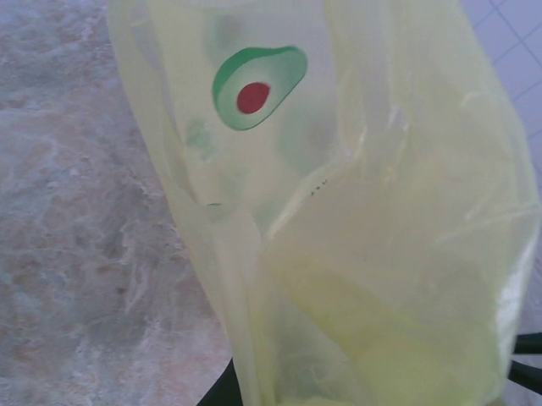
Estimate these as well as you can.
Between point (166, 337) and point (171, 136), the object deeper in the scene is point (171, 136).
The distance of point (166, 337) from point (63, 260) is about 78 mm.
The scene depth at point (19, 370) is 168 mm.
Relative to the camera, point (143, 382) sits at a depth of 189 mm.
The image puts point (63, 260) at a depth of 199 mm.
